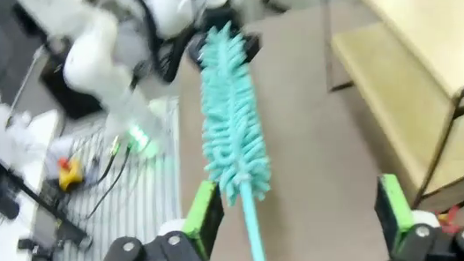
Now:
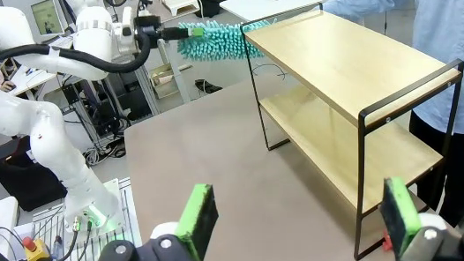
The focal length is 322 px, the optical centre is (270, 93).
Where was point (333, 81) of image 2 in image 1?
[424, 38]
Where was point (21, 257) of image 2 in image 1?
[55, 176]
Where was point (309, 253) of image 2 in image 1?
[355, 219]
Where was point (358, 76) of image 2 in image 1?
[455, 37]
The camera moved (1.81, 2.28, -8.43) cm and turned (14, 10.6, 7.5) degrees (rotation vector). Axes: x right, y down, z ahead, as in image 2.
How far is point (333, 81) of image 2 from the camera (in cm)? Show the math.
Same point in image 1: (424, 38)
Lens distortion: too large to triangulate
Depth ≈ 46.6 cm
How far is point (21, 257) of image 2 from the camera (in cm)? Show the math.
Same point in image 1: (55, 176)
Lens distortion: too large to triangulate
Depth ≈ 72.7 cm
